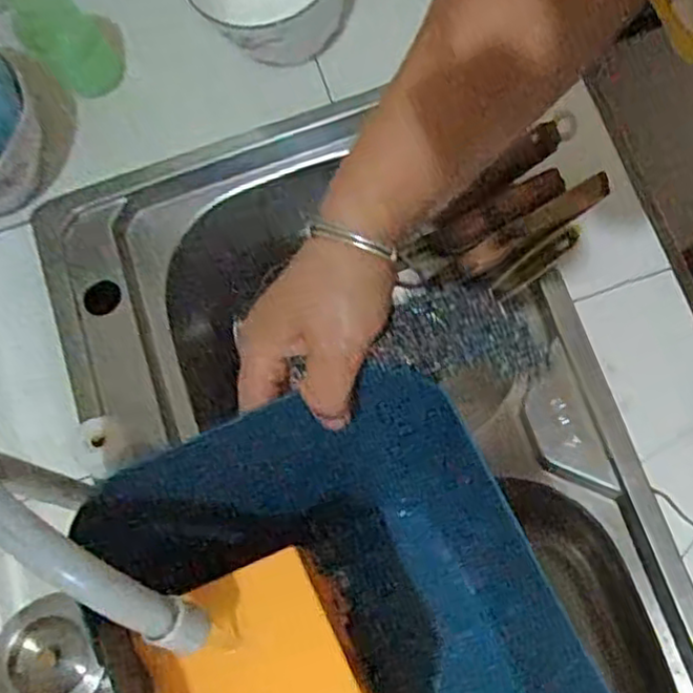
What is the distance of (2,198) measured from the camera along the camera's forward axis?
726 mm

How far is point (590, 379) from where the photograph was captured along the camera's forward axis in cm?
54.4

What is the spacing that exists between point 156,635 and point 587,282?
39.9 cm

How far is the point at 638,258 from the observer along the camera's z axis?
55.3 cm

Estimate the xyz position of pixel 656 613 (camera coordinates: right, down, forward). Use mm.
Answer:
(226, 198, 475)

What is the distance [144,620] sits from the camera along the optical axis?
0.34m

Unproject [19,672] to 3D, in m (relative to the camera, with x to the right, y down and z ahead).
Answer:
(-0.224, 0.240, 0.567)

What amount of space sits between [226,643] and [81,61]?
56.6 cm

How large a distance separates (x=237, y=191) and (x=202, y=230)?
4.6 centimetres

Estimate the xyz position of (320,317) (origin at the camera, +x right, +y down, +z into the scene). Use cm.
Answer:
(-0.8, -1.0, 36.8)

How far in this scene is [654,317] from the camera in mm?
546

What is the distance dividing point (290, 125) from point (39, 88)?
214 millimetres

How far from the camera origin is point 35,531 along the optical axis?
1.105 ft

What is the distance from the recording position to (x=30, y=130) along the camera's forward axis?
0.67 meters

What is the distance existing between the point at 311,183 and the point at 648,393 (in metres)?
0.36

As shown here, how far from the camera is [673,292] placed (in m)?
0.55

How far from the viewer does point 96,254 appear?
0.72m
